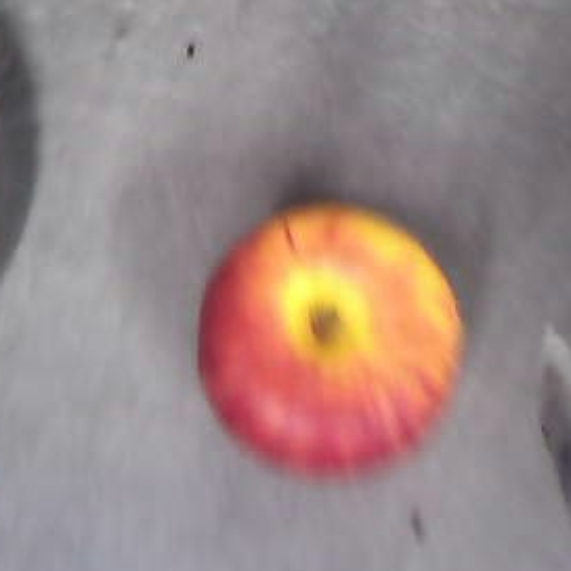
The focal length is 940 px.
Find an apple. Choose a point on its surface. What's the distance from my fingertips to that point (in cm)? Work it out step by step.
Where the fingertips would meet: at (221, 378), depth ~ 13.4 cm
Apple: at (328, 351), depth ~ 23.9 cm
Ahead = object depth - fingertip depth = 23.9 - 13.4 = 10.5 cm
Right of the fingertips ~ 2.7 cm
Down from the fingertips ~ 1.4 cm
Total distance = sqrt(ahead**2 + right**2 + down**2) = sqrt(10.5**2 + 2.7**2 + 1.4**2) = 10.9 cm
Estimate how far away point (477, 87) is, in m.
0.317
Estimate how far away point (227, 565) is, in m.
0.284
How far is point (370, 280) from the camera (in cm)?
24.1
